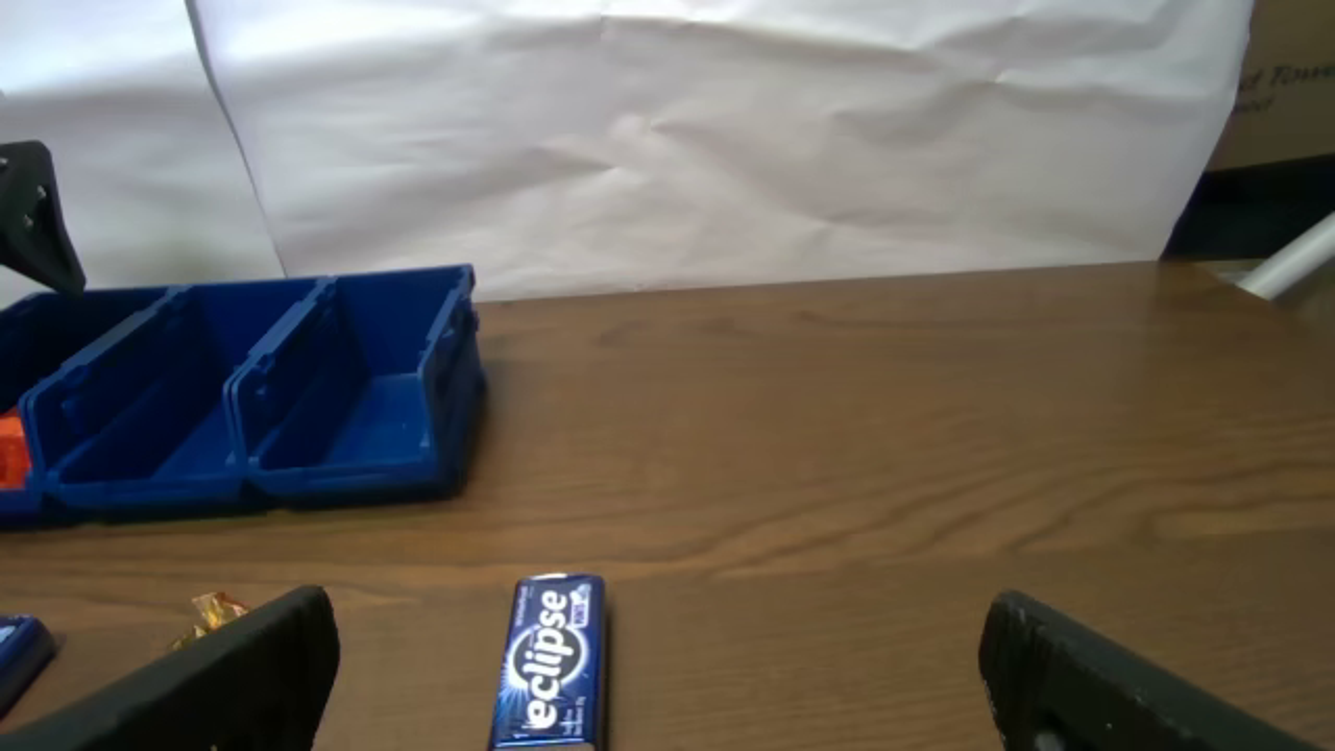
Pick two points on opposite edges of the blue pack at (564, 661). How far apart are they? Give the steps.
Real size ≈ 3.8 cm
Edge pixels: (503, 660), (603, 662)
Size in the image = √((603 − 503)² + (662 − 660)²) = 100 px
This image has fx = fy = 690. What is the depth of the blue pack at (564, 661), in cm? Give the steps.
Distance from the camera = focal length × real size / size in the image = 690 × 3.8 / 100 = 26.2 cm
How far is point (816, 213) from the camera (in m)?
0.597
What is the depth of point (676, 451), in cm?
41.4
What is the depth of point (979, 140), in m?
0.573
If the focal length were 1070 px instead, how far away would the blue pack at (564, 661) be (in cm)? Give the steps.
Distance from the camera = focal length × real size / size in the image = 1070 × 3.8 / 100 = 40.7 cm
